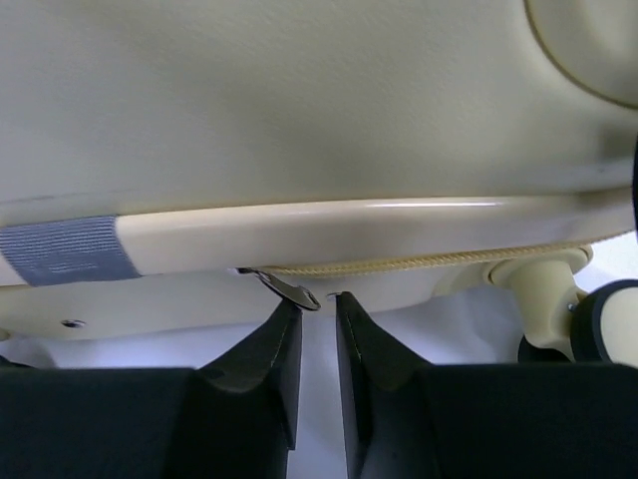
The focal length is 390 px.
Checking: how far is the grey fabric strip @ (65, 250) from my camera right now in inches? 3.5 in.
From this vantage point, how far off is the luggage @ (300, 100) in inches? 2.6 in.
The spot at (470, 225) — depth in inches? 3.6 in.
Calculate the distance from the luggage @ (300, 100) to the grey fabric strip @ (65, 250). (in inches) 2.6 in.
Can you estimate how far the spot at (47, 246) is from the spot at (186, 460) in inches? 3.1 in.
Estimate how far from the lens the spot at (186, 460) is. (in inches) 1.3 in.
